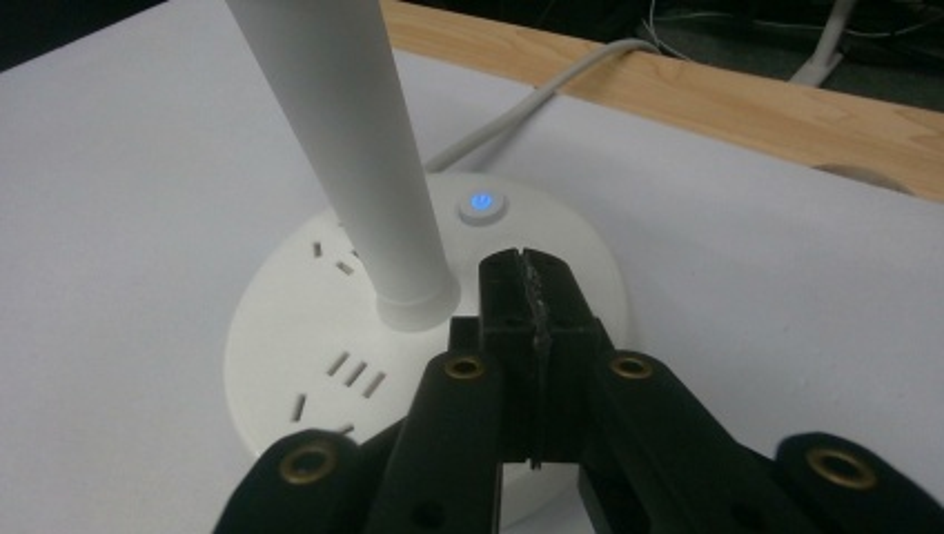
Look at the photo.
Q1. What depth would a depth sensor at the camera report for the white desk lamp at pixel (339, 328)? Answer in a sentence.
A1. The white desk lamp at pixel (339, 328) is at a depth of 13.6 cm.

